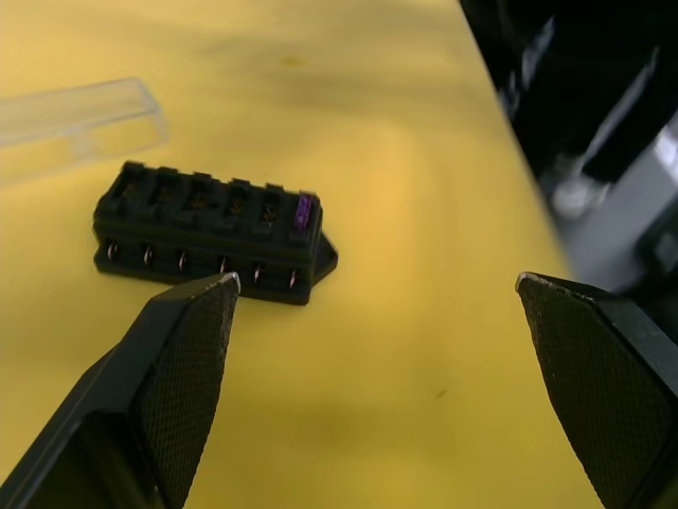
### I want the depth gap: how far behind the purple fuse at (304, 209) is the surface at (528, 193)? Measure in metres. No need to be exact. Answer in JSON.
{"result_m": 0.09}

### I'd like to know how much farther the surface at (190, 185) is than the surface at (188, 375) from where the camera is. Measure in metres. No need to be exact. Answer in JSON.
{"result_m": 0.10}

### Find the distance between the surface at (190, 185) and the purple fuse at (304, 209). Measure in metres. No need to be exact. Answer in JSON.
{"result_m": 0.05}

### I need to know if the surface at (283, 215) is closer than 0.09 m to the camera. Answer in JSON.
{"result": false}

